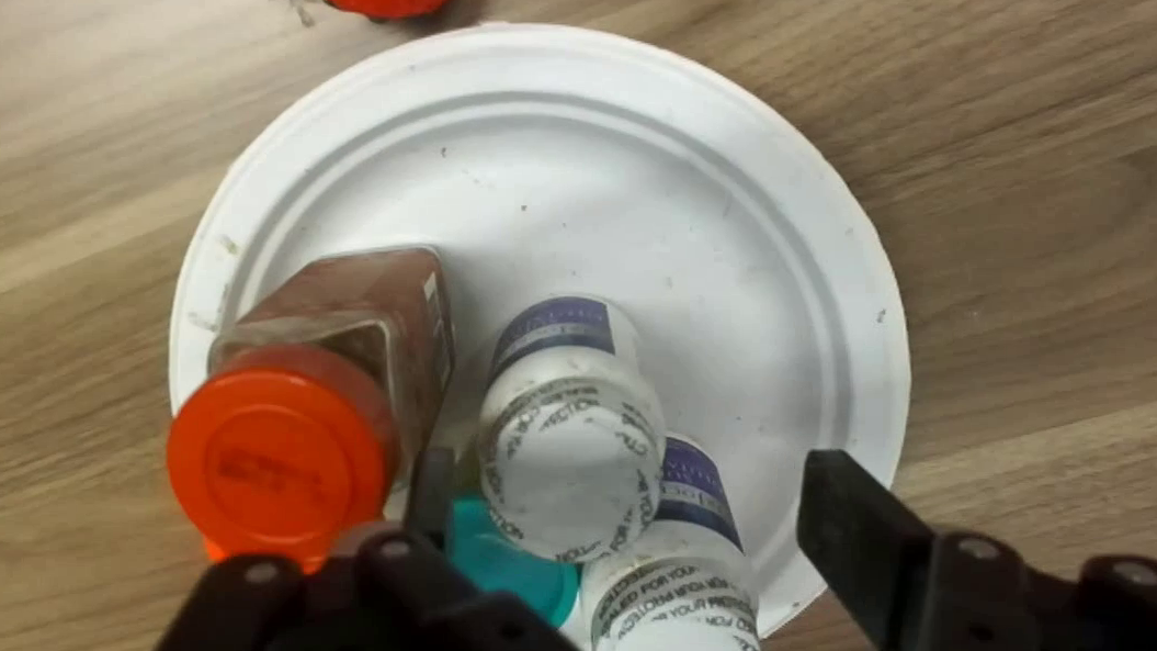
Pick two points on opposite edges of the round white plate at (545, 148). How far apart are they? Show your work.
Physical span ≈ 19.9 cm
Edges: (237, 161), (906, 415)
Span in pixels = √((906 − 237)² + (415 − 161)²) = 716 px
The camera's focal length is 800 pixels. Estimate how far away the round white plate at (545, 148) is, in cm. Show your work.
Depth = focal length × physical span / span in pixels = 800 × 19.9 / 716 = 22.2 cm
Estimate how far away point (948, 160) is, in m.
0.221
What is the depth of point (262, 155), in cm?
21.9
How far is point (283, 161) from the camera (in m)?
0.219
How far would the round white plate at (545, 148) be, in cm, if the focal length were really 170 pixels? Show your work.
Depth = focal length × physical span / span in pixels = 170 × 19.9 / 716 = 4.7 cm
